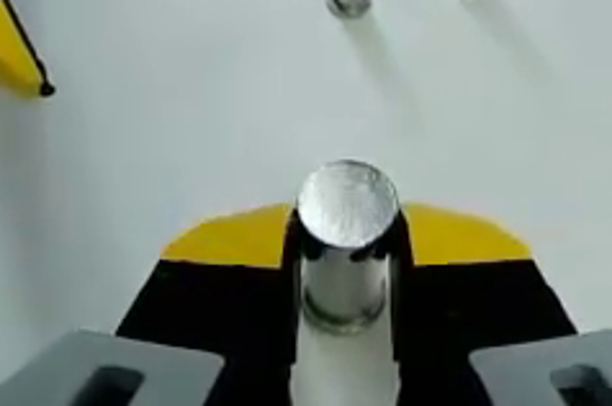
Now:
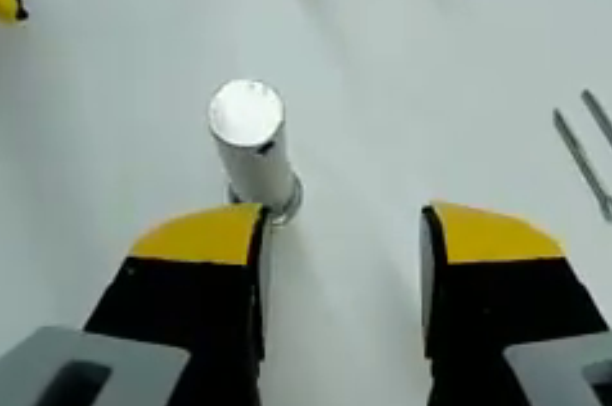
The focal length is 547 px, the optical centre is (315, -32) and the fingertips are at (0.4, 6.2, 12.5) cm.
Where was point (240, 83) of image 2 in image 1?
[333, 170]
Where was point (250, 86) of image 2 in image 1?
[348, 172]
